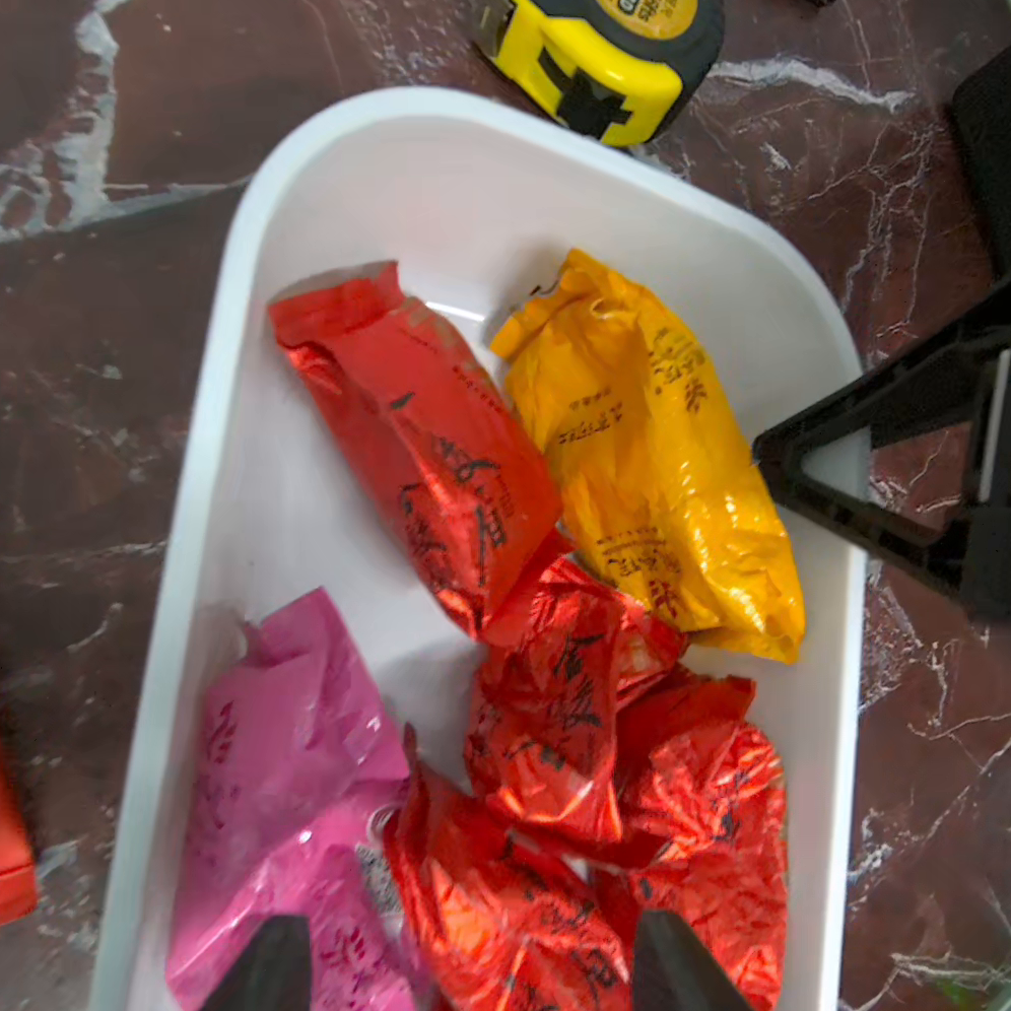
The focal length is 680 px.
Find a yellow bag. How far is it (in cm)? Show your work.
Position in the image: (610, 382)
Edges: (562, 266), (728, 648)
Size in pixels = √((728 - 562)² + (648 - 266)²) = 417 px
Real size ≈ 10.6 cm
Depth = focal length × real size / size in pixels = 680 × 10.6 / 417 = 17.3 cm
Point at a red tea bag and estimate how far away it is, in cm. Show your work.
Position in the image: (556, 686)
Edges: (527, 823), (606, 584)
Size in pixels = √((606 - 527)² + (823 - 584)²) = 252 px
Real size ≈ 6.1 cm
Depth = focal length × real size / size in pixels = 680 × 6.1 / 252 = 16.5 cm
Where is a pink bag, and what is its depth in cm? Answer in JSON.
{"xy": [306, 766], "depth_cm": 14.1}
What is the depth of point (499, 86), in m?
0.234
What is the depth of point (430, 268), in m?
0.197
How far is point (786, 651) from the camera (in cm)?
17.9
